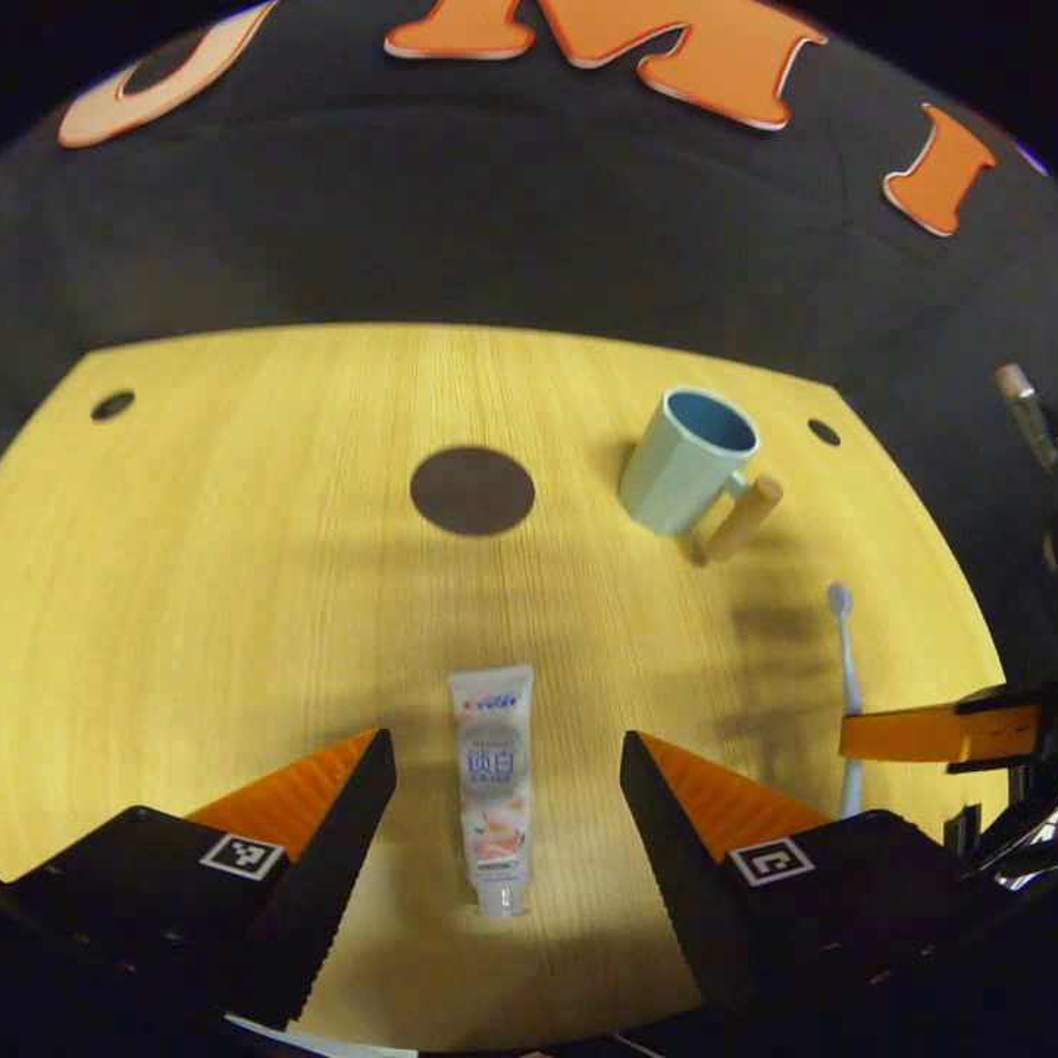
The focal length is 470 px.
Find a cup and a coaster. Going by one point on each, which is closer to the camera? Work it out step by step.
Cup: pixel (682, 459), depth ≈ 27.0 cm
Coaster: pixel (470, 490), depth ≈ 32.2 cm
Comparison: 27.0 < 32.2
Closer: cup
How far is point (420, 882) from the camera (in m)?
0.168
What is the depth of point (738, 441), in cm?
27.9
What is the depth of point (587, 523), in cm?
32.0
